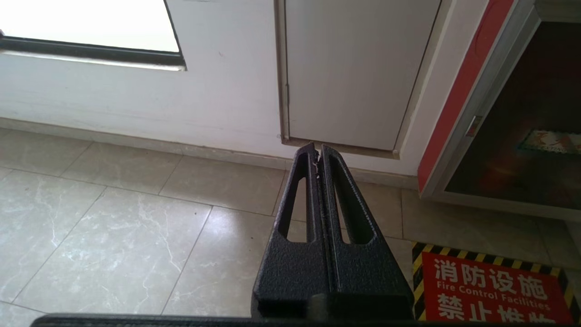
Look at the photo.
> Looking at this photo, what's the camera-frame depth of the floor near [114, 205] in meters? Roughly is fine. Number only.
1.4
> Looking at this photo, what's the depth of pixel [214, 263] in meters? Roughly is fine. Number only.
1.2
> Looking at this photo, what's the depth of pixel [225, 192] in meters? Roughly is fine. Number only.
1.5
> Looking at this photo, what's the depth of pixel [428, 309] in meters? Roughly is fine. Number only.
1.1
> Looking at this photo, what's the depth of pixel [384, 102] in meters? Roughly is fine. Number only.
1.2
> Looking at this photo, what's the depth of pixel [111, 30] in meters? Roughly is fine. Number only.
1.3
